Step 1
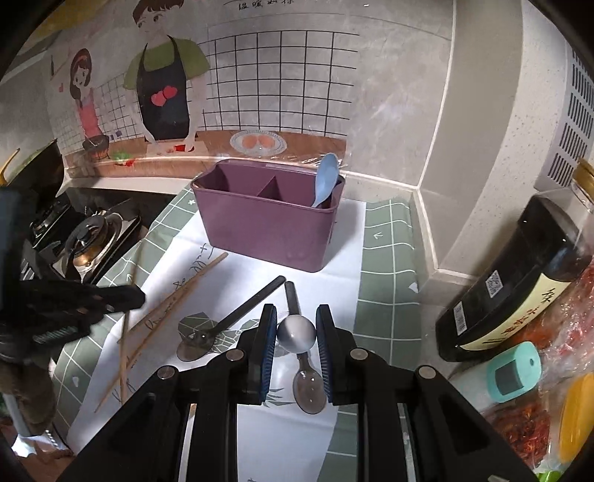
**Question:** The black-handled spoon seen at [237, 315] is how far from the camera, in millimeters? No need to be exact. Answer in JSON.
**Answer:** {"estimate_mm": 261}

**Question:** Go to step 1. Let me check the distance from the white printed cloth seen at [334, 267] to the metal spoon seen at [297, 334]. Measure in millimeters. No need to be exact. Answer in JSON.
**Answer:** {"estimate_mm": 217}

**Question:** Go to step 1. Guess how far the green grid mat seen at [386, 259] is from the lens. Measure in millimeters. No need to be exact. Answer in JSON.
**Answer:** {"estimate_mm": 312}

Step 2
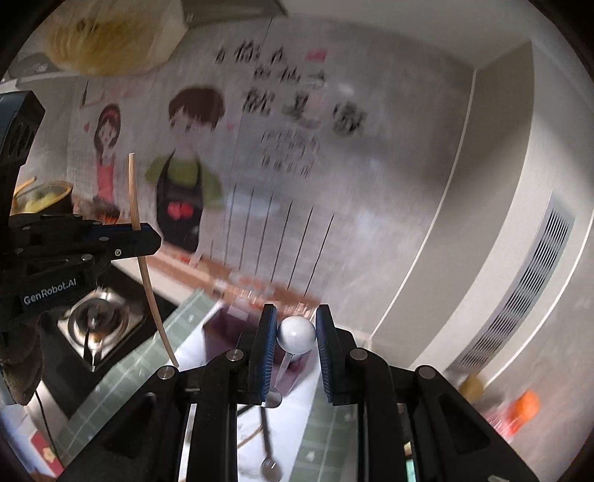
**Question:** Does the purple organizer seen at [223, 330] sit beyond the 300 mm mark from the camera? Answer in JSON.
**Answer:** {"estimate": true}

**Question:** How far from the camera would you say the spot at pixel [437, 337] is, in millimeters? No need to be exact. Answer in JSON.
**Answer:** {"estimate_mm": 238}

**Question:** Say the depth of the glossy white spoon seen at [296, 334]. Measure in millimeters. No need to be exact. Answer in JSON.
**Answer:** {"estimate_mm": 108}

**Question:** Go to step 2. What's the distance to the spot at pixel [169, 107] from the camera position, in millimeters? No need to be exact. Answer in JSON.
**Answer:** {"estimate_mm": 393}

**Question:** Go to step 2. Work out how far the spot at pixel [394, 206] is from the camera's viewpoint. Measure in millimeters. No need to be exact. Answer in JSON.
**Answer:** {"estimate_mm": 374}

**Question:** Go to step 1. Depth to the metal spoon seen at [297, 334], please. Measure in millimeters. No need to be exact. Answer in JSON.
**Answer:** {"estimate_mm": 105}

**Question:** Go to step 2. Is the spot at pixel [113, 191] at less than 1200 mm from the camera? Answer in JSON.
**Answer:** {"estimate": true}

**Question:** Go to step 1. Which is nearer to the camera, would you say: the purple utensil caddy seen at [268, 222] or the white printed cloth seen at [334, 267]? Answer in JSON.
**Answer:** {"estimate": "purple utensil caddy"}

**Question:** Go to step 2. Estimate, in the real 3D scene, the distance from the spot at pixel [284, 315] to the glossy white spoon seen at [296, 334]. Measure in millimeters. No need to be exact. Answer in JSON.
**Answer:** {"estimate_mm": 443}

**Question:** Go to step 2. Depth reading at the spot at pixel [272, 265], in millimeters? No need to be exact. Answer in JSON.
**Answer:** {"estimate_mm": 491}

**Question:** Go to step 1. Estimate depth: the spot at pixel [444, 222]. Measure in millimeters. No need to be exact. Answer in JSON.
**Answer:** {"estimate_mm": 249}

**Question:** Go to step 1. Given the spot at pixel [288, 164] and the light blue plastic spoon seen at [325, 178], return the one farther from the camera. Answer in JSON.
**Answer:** {"estimate": "spot at pixel [288, 164]"}

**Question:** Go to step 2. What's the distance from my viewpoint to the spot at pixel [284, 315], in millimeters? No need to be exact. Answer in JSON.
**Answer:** {"estimate_mm": 535}

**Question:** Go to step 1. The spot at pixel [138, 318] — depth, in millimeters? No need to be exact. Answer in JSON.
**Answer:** {"estimate_mm": 243}

